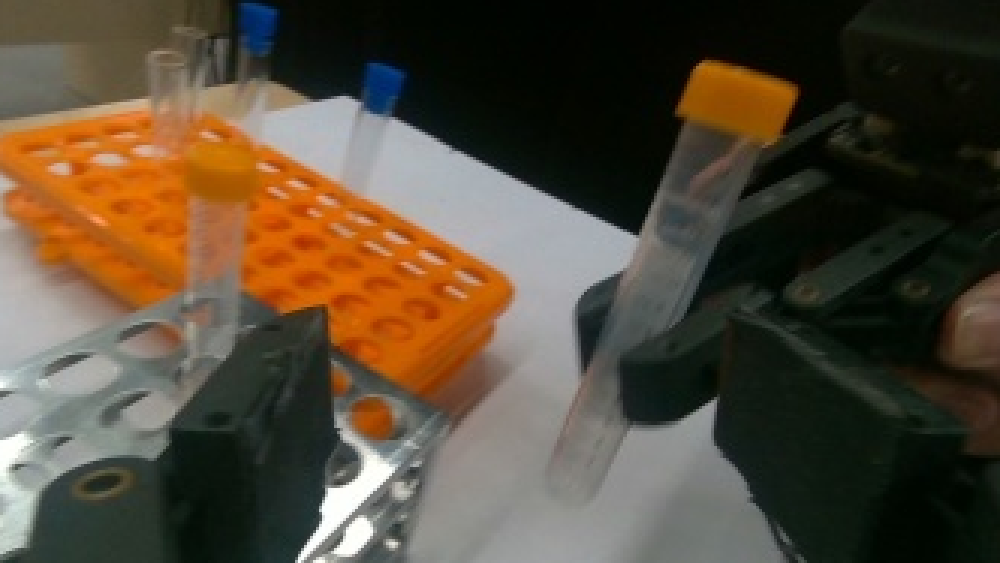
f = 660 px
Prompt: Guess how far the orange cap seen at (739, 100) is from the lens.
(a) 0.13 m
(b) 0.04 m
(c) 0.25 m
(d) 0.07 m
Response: a

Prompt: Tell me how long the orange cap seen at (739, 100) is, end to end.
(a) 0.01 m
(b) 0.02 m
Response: b

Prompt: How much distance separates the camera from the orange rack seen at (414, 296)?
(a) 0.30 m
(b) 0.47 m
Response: a

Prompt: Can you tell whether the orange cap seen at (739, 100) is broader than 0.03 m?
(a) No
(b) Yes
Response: a

